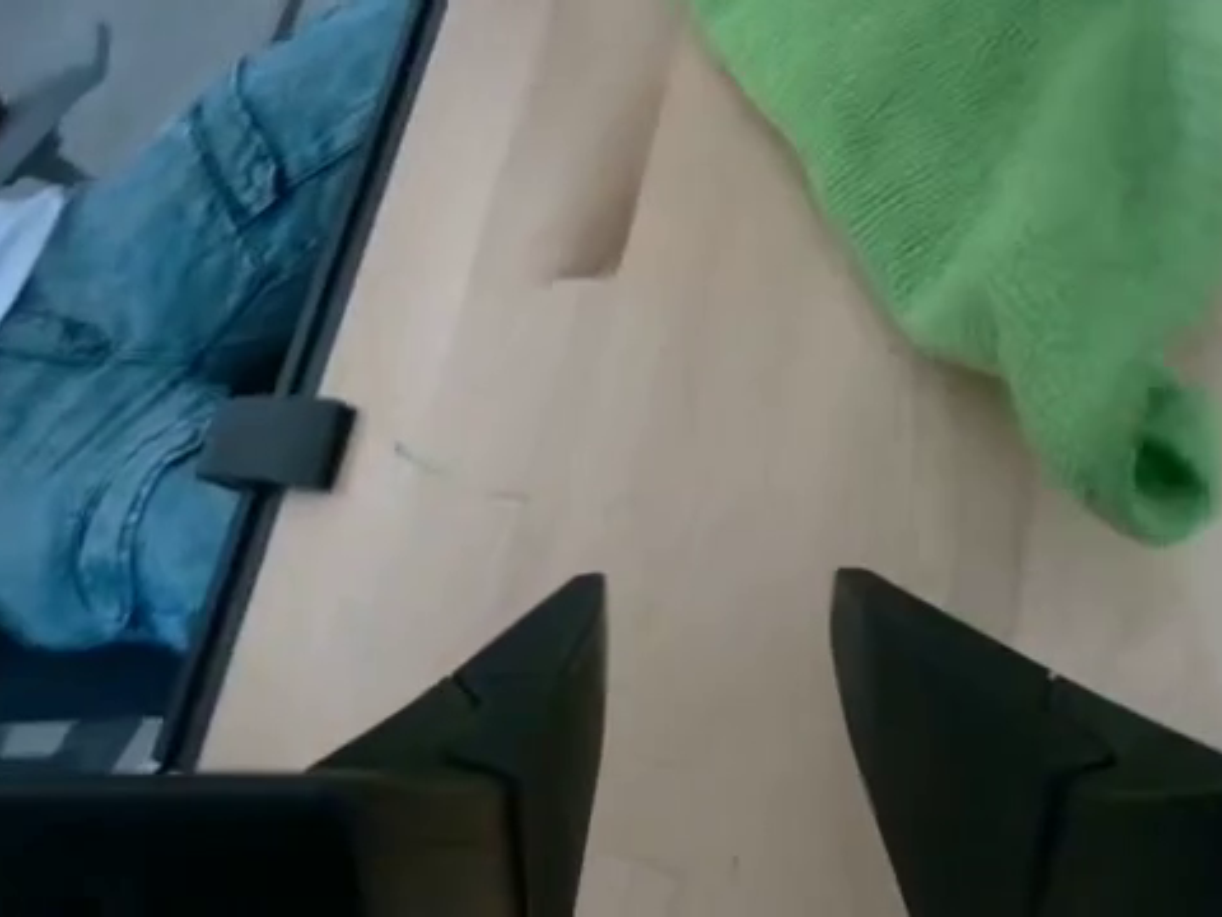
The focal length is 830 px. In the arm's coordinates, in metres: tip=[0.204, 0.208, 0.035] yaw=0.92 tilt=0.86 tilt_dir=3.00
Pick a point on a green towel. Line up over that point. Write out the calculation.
Green towel: at (1050, 143)
Going straight down, the gripper lands at: (830, 648)
Error right in the picture ≈ 0.051 m
Error up in the picture ≈ 0.083 m
Picture right, in the arm's axes = (cos(yaw), sin(yaw)) = (cos(0.92), sin(0.92)) = (0.606, 0.796)
Picture up, in the arm's axes = (-sin(yaw), cos(yaw)) = (-0.796, 0.606)
Move = error right × picture right + error up × picture up = 0.051 × (0.606, 0.796) + 0.083 × (-0.796, 0.606) = (-0.035, 0.091) m
Goal = tip + move = (0.204, 0.208) + (-0.035, 0.091) = (0.169, 0.299) m
Length of the move = √((-0.035)² + 0.091²) = 0.097 m
Lined up before moving (within 0.02 m)? 0.097 ≥ 0.02, so no
